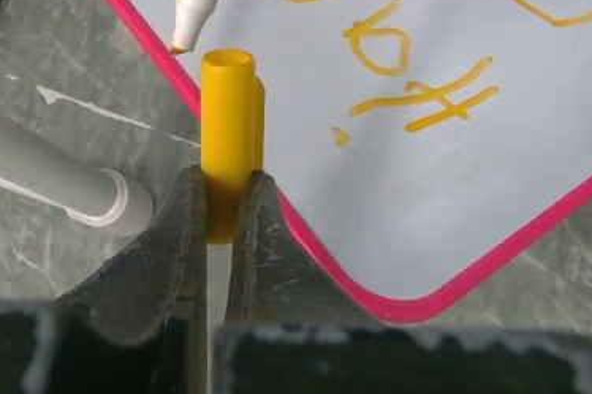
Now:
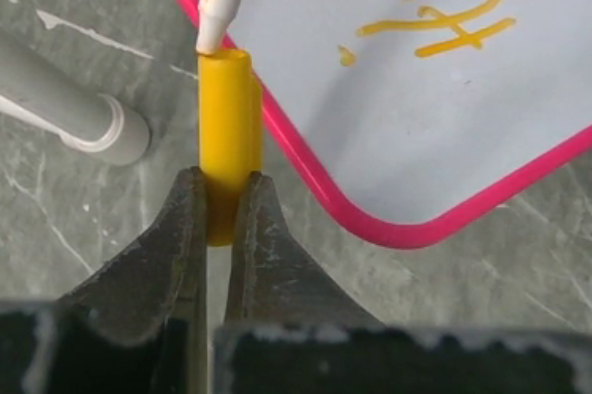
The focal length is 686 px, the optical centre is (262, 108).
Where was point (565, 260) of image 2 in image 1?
[566, 307]
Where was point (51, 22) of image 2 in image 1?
[51, 97]
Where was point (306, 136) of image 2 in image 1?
[307, 218]
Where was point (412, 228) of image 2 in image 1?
[414, 303]
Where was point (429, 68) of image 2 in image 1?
[420, 142]
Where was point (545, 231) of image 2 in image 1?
[544, 280]
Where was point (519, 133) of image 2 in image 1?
[509, 200]
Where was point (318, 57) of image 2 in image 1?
[314, 140]
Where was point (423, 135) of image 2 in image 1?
[418, 209]
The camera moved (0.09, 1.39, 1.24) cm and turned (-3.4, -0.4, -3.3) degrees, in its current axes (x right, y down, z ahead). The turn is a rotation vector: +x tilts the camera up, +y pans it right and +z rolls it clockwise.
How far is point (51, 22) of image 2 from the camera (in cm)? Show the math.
In image 1: (51, 97)
Lens distortion: small
With the camera's turn undone = (51, 97) rotated by (3.4, 0.4, 3.3) degrees = (58, 44)
Parallax in y = 44 − 22 = 22 px
Pixels from centre = 44 − 108 = -64 px
Depth = (focal length × move down − pixels from centre × move ahead) / parallax = (686 × 1.39 − (-64) × 1.24) / 22 = (953.54 − (-79.36)) / 22 = 1032.9 / 22 = 47.0 cm
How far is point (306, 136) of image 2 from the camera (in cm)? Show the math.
In image 1: (307, 218)
Lens distortion: small
With the camera's turn undone = (307, 218) rotated by (3.4, 0.4, 3.3) degrees = (306, 179)
Parallax in y = 179 − 136 = 43 px
Pixels from centre = 179 − 108 = 71 px
Depth = (focal length × move down − pixels from centre × move ahead) / parallax = (686 × 1.39 − 71 × 1.24) / 43 = (953.54 − 88.04) / 43 = 865.5 / 43 = 20.1 cm
